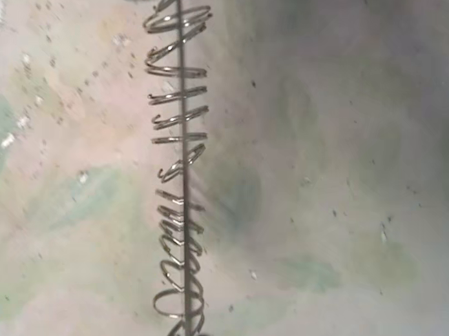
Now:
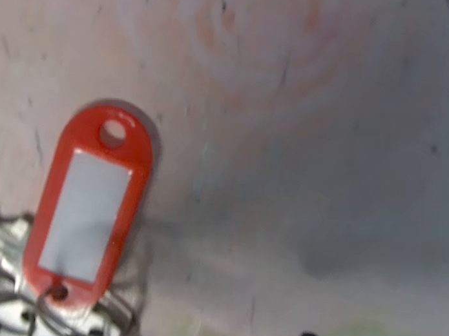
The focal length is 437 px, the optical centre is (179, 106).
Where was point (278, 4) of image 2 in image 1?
out of view
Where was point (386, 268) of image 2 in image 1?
out of view
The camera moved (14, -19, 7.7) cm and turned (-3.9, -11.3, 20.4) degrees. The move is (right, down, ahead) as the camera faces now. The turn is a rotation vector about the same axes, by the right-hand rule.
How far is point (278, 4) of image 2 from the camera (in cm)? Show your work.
In image 1: out of view, so can't triangulate
Depth ≈ 9.6 cm
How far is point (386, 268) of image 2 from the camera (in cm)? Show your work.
In image 1: out of view, so can't triangulate
Depth ≈ 11.1 cm
